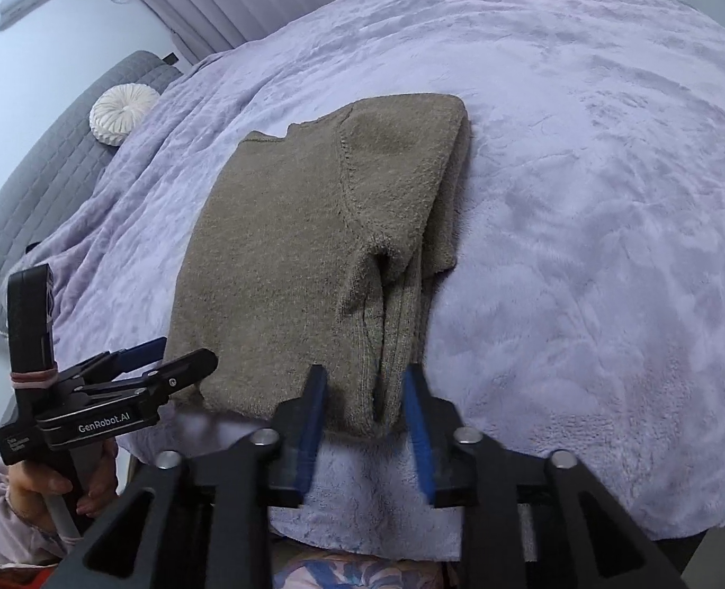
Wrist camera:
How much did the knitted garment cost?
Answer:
I can't tell its price from the photo.
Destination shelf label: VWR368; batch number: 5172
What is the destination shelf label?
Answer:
VWR368
Distance of the sleeve seen at (399, 180) relative to the round white cushion seen at (122, 117) in m?
Answer:
1.487 m.
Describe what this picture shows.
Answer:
A folded brown knit garment lies on a bed, with a black gripper's jaws in front of it and a second hand-held gripper at the left.
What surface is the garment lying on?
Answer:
It is lying on a bed covered with a soft, pale purple blanket.
The sleeve seen at (399, 180) vs the round white cushion seen at (122, 117), which is nearer the lens?
Answer:
The sleeve.
